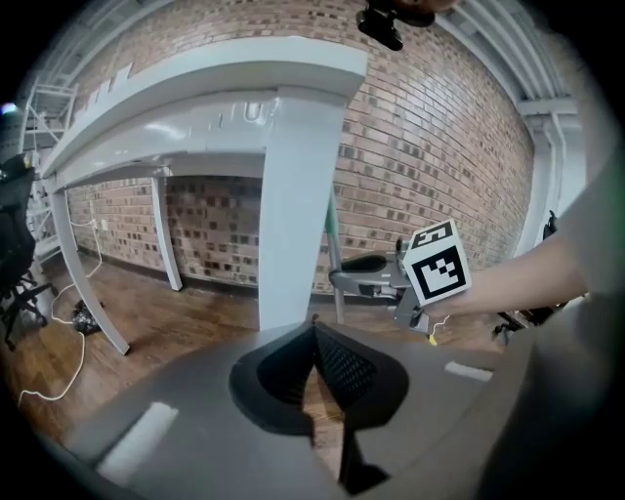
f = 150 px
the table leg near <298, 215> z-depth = 11.0 cm
